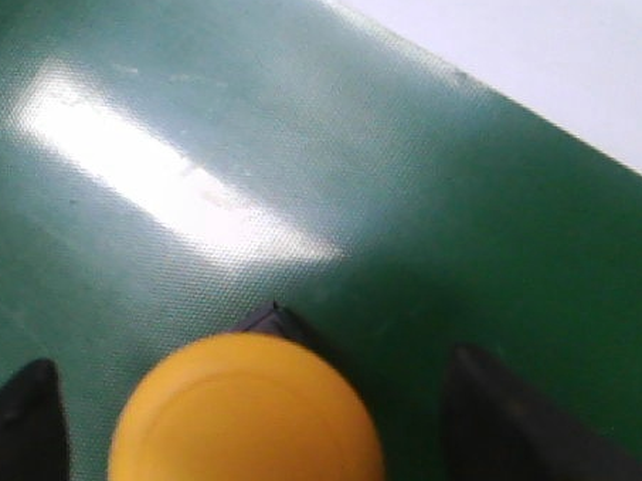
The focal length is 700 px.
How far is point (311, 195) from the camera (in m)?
0.170
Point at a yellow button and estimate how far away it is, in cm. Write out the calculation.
Position in the image: (247, 454)
Edges: (111, 453), (380, 453)
Size in pixels = 380 - 111 = 269 px
True size ~ 3.6 cm
Depth = focal length * true size / size in pixels = 700 * 3.6 / 269 = 9.4 cm
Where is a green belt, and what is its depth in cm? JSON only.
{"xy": [153, 105], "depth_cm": 17.5}
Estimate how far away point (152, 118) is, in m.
0.175
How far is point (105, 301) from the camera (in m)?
0.171
